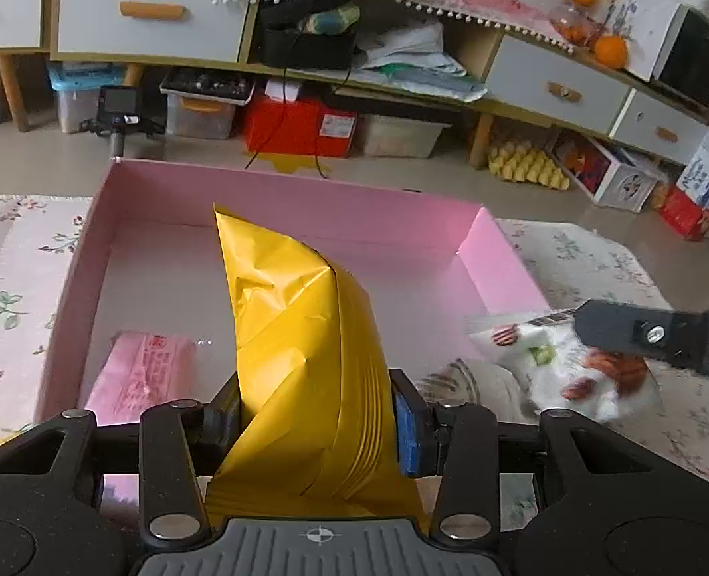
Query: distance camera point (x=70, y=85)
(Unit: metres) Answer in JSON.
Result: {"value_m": 0.805}
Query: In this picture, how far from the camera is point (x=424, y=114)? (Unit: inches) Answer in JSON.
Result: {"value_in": 43.0}
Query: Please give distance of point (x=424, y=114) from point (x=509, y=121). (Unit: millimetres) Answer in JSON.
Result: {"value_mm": 354}
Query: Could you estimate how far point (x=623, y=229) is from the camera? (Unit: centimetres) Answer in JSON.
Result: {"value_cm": 134.3}
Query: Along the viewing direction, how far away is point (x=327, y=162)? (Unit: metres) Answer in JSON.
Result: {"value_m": 1.074}
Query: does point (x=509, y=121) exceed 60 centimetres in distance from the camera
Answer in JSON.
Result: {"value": true}
